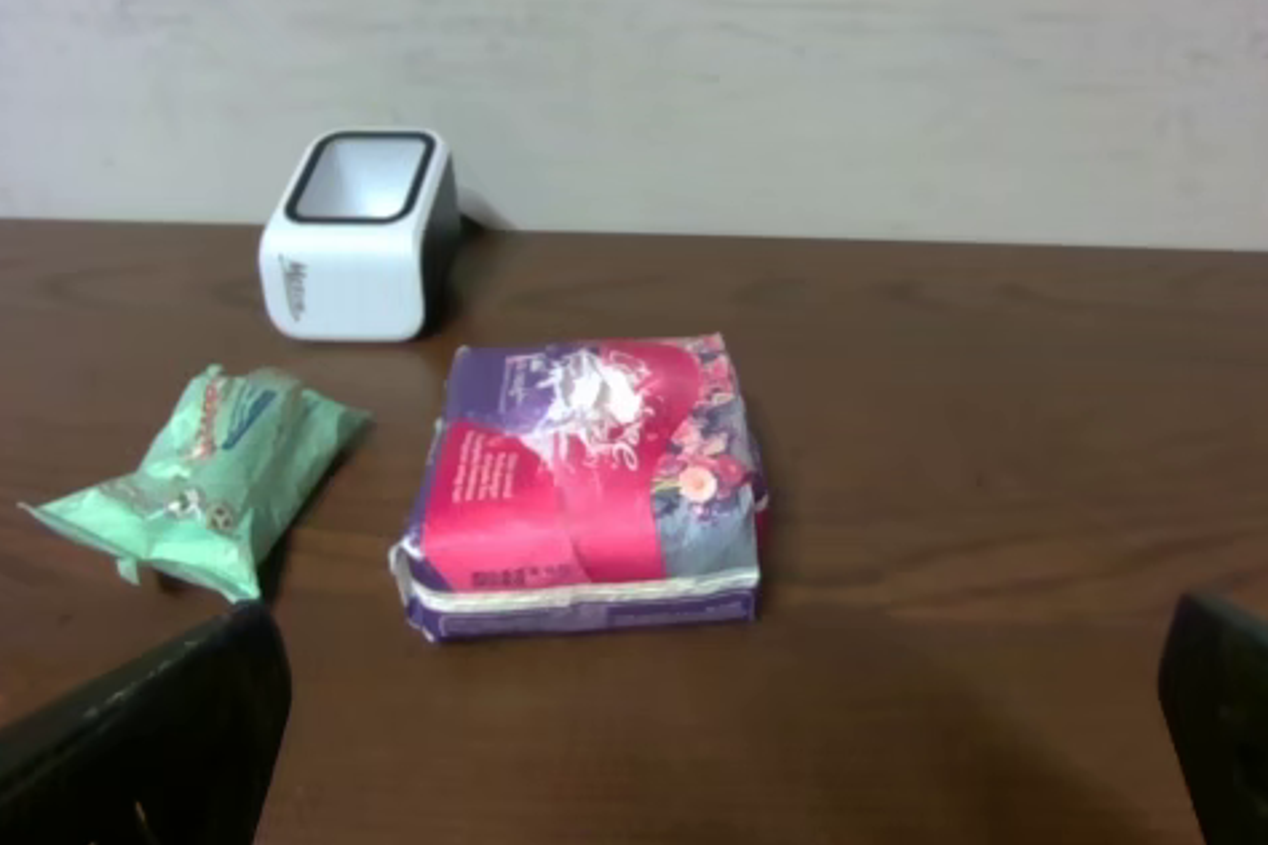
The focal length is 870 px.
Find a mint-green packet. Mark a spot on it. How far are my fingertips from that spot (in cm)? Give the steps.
Where the fingertips would meet: at (710, 684), depth ≈ 9.5 cm
Mint-green packet: at (193, 514), depth ≈ 31.0 cm
Forward = object depth - fingertip depth = 31.0 - 9.5 = 21.5 cm
Right of the fingertips ≈ -18.6 cm
Down from the fingertips ≈ 1.9 cm
Distance = √(forward² + right² + down²) = √(21.5² + (-18.6)² + 1.9²) = 28.5 cm
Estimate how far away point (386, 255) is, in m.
0.452
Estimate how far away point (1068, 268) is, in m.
0.576
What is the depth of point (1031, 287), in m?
0.551
